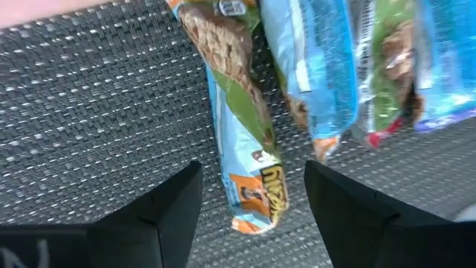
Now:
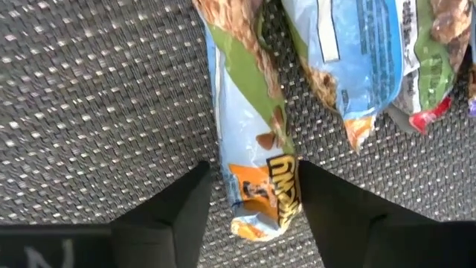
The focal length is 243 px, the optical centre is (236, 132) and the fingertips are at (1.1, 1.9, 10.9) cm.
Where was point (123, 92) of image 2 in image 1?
[133, 110]
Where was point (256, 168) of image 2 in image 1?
[252, 177]
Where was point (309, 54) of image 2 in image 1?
[287, 85]
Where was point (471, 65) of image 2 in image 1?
[414, 95]
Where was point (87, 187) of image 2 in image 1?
[99, 189]
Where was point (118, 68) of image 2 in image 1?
[130, 90]
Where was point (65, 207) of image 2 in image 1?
[79, 206]
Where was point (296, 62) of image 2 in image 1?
[278, 88]
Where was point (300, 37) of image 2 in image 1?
[280, 70]
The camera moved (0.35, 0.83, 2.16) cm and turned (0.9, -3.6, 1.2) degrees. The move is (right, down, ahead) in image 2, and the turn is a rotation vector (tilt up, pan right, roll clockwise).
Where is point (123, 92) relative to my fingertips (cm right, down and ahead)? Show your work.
In image 1: (133, 110)
Lens distortion: small
With the camera's turn undone = (133, 110) rotated by (-0.9, 3.6, -1.2) degrees = (150, 116)
Parallax in x = 150 - 123 = 27 px
Pixels from centre = 150 - 236 = -86 px
Depth = (focal length * move right - pixels from centre * move ahead) / parallax = (243 * 0.35 - (-86) * 2.16) / 27 = (85.05 - (-185.76)) / 27 = 270.81 / 27 = 10.0 cm
Right of the camera = (x - centre x) * depth / focal length = (123 - 236) * 10.0 / 243 = -4.7 cm
Down from the camera = (y - centre y) * depth / focal length = (92 - 132) * 10.0 / 243 = -1.6 cm
Offset = (right, down, depth) - fingertips = (-4.7, -1.6, 10.0) - (1.1, 1.9, 10.9) = (-5.8, -3.5, -0.9) cm
Is that point where the fingertips would close? no
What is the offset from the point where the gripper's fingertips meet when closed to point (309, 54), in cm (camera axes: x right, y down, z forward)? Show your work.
In image 1: (287, 85)
Lens distortion: small
With the camera's turn undone = (287, 85) rotated by (-0.9, 3.6, -1.2) degrees = (302, 87)
Parallax in y = 87 - 54 = 33 px
Pixels from centre = 87 - 132 = -45 px
Depth = (focal length * move down - pixels from centre * move ahead) / parallax = (243 * 0.83 - (-45) * 2.16) / 33 = (201.69 - (-97.2)) / 33 = 298.89 / 33 = 9.1 cm
Right of the camera = (x - centre x) * depth / focal length = (309 - 236) * 9.1 / 243 = 2.7 cm
Down from the camera = (y - centre y) * depth / focal length = (54 - 132) * 9.1 / 243 = -2.9 cm
Offset = (right, down, depth) - fingertips = (2.7, -2.9, 9.1) - (1.1, 1.9, 10.9) = (1.6, -4.8, -1.8) cm
Is that point where the fingertips would close? no
